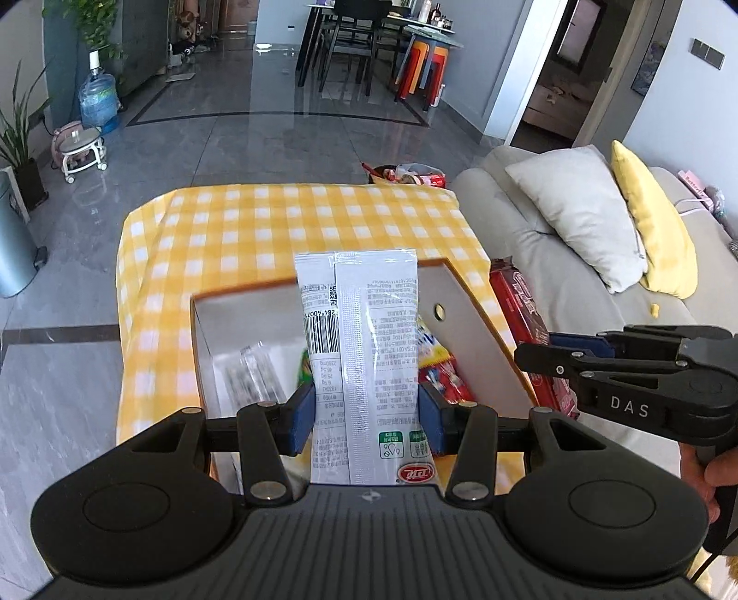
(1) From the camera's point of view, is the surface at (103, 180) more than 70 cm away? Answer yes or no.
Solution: yes
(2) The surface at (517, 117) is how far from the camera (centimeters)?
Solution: approx. 200.8 cm
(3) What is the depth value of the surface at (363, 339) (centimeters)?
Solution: approx. 14.8 cm
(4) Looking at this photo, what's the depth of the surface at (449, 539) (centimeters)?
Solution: approx. 4.8 cm
